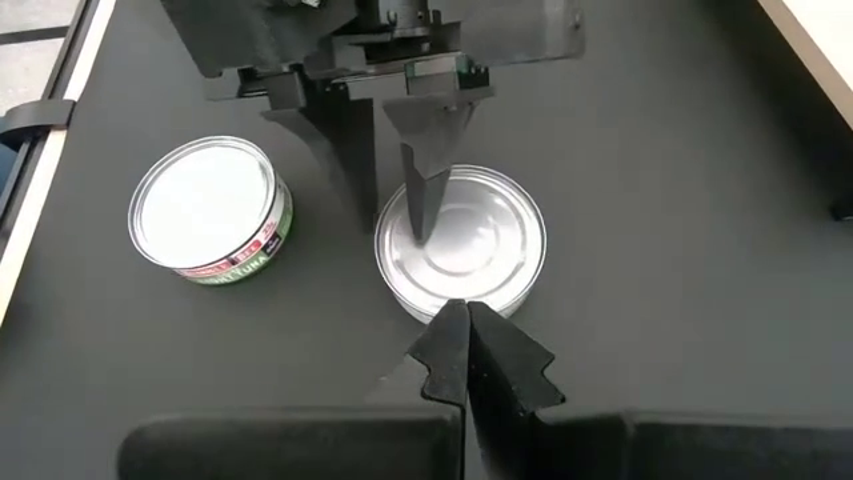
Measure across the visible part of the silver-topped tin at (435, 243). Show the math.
Actual size ≈ 8.6 cm
Endpoints: (375, 248), (545, 236)
Size in the image = sqrt((545 - 375)^2 + (248 - 236)^2) = 170 px
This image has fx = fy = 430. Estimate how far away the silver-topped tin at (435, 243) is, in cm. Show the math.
Distance from the camera = focal length * actual size / size in the image = 430 * 8.6 / 170 = 21.8 cm
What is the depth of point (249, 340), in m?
0.241
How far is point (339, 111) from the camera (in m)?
0.213
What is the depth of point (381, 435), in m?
0.033
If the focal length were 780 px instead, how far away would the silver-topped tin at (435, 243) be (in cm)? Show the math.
Distance from the camera = focal length * actual size / size in the image = 780 * 8.6 / 170 = 39.5 cm
